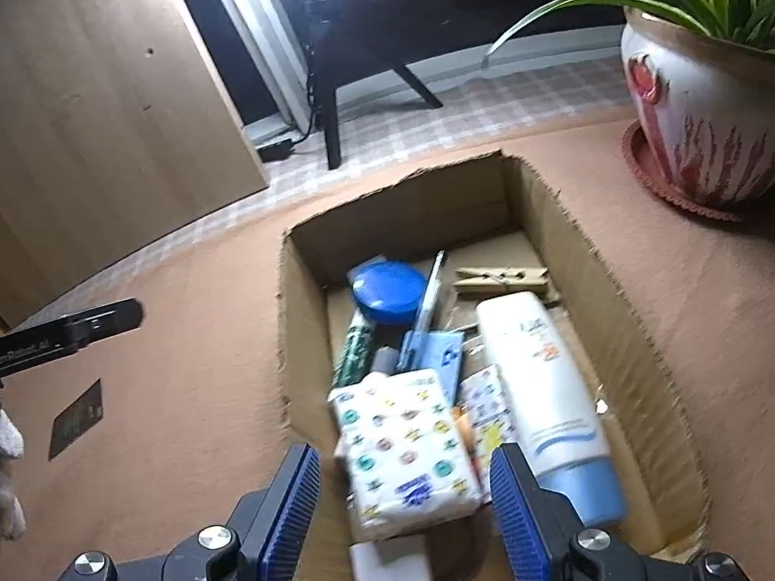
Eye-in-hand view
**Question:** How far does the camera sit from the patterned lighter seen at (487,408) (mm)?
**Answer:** 210 mm

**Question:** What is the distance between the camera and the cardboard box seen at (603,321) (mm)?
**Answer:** 216 mm

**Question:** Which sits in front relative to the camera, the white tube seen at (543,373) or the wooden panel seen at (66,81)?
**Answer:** the white tube

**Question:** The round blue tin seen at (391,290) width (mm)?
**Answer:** 45 mm

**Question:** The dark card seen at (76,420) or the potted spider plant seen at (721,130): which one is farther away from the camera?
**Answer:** the dark card

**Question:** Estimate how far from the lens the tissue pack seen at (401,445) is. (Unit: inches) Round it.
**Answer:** 8 in

